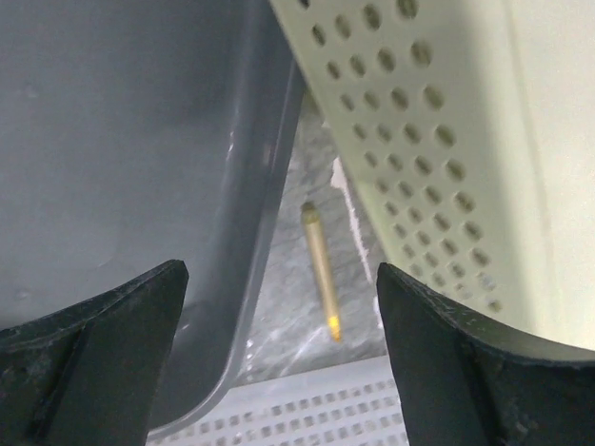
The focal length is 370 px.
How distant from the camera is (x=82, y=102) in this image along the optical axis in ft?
0.659

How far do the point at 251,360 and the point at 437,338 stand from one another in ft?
0.686

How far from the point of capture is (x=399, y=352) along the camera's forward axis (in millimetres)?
119

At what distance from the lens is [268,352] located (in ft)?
0.911

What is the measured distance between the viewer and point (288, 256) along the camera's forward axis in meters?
0.260

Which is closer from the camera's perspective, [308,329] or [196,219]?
[196,219]

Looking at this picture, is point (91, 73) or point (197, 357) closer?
point (91, 73)

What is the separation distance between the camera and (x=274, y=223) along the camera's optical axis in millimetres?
187

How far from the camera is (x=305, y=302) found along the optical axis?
273mm

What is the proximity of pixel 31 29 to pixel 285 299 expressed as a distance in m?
0.214

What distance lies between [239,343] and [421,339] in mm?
124

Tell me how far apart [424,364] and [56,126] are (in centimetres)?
21.5

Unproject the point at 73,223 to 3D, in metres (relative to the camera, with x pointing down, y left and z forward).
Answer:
(0.001, 0.133, 0.219)

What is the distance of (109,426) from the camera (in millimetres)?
94

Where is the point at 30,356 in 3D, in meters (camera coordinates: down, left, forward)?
(0.024, 0.049, 0.067)

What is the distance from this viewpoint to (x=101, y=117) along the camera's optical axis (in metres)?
0.205

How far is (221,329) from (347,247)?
0.105m

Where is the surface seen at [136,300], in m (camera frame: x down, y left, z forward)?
(0.022, 0.046, 0.107)

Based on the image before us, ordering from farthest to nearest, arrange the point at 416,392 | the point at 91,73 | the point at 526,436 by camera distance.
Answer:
the point at 91,73 > the point at 416,392 > the point at 526,436

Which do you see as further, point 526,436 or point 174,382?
point 174,382

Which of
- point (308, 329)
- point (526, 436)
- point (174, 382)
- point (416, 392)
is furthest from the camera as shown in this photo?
point (308, 329)

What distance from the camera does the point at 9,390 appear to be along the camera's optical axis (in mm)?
63

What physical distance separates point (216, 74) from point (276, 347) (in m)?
0.193
